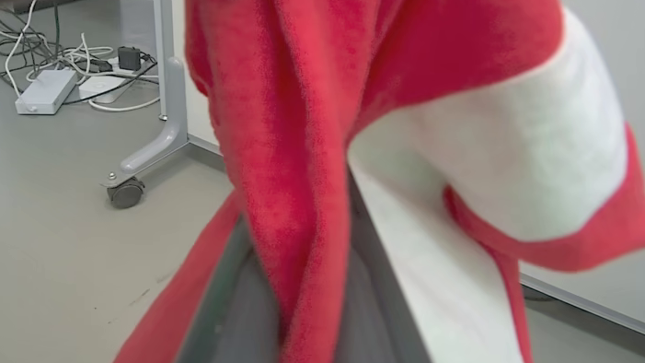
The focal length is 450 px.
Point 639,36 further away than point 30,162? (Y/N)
N.
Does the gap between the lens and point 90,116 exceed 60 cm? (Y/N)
Y.
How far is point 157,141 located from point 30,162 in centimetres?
Roughly 29.2 cm.
